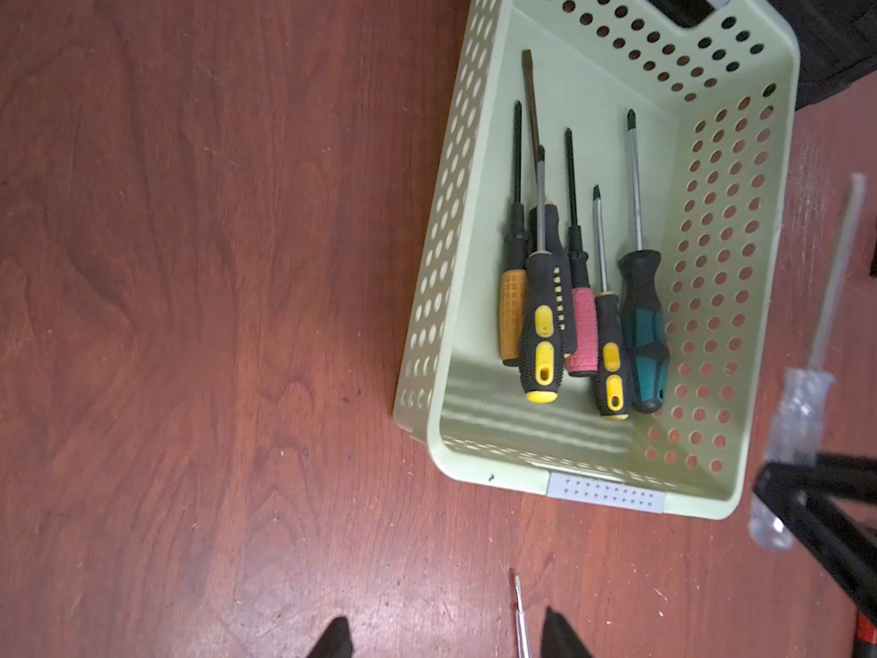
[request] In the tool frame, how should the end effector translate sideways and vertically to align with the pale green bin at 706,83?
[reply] Move 19.3 centimeters right and 13.5 centimeters up.
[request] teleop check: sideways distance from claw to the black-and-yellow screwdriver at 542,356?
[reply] Estimate: 5.5 centimeters right.
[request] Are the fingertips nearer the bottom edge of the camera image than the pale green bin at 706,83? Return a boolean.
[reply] True.
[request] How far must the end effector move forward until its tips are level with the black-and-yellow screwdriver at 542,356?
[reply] Estimated 16.2 centimeters.
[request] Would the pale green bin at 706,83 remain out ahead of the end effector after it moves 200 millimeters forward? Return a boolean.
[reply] True
